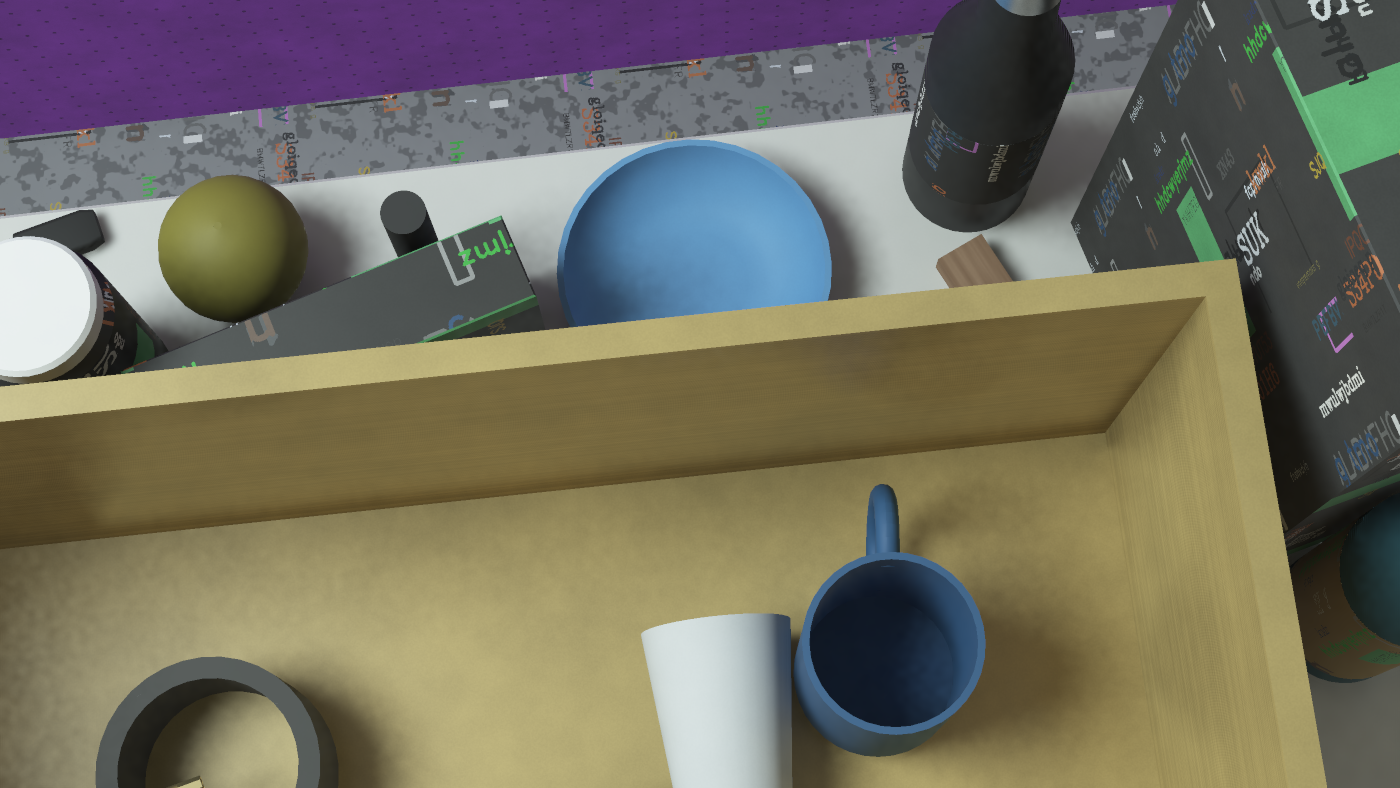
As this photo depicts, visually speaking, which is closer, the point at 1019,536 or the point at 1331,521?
the point at 1331,521

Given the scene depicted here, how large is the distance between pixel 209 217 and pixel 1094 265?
1.315 feet

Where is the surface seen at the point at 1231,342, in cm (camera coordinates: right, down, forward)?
(19.1, -1.9, 80.8)

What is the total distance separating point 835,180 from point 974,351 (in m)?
0.223

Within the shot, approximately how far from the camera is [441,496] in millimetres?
1004

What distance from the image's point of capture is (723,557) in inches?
39.77

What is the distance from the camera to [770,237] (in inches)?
41.04

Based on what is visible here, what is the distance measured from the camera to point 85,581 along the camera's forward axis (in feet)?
3.311

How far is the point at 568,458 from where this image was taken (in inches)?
37.70

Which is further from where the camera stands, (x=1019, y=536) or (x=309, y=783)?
(x=1019, y=536)

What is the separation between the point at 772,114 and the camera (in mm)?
1791

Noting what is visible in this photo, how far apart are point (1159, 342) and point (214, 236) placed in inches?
16.09

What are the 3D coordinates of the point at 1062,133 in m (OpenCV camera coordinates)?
(0.171, -0.123, 1.062)

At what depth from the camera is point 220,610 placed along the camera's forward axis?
1006 millimetres

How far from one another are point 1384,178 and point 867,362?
0.212 m

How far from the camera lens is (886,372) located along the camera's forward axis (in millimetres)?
872
